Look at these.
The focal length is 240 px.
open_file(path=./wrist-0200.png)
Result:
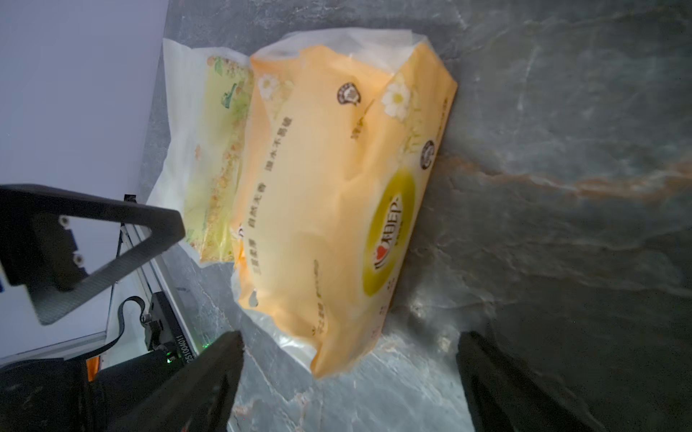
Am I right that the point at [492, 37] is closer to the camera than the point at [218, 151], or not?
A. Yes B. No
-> A
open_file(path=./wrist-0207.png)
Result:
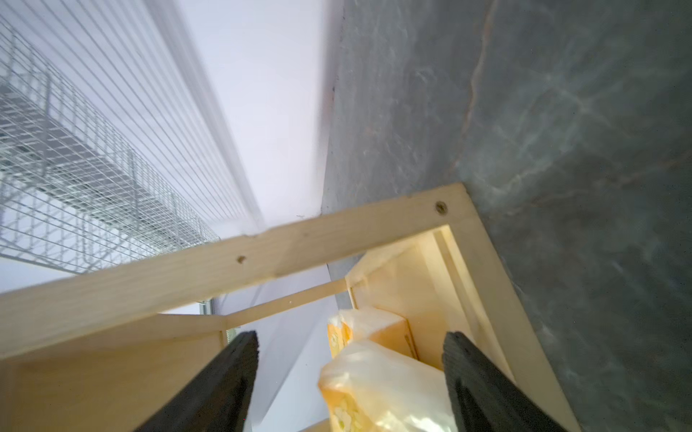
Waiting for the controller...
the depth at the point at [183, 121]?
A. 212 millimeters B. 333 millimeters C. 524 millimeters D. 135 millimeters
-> B
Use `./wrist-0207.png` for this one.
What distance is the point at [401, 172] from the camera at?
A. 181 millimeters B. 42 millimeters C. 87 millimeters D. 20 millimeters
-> A
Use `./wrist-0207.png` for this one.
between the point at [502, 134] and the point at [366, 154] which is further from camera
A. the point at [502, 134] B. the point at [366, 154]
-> B
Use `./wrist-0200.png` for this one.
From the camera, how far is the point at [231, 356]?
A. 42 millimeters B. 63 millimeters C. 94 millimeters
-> C
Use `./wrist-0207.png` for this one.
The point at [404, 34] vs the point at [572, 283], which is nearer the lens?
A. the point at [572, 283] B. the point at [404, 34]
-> A
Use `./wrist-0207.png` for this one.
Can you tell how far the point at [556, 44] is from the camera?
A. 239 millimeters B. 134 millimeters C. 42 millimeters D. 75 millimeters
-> D
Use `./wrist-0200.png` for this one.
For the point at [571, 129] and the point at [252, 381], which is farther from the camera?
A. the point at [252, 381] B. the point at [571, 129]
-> A
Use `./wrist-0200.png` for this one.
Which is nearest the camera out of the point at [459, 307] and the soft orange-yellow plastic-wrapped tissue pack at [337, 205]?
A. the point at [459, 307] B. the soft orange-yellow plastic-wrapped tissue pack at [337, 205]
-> B
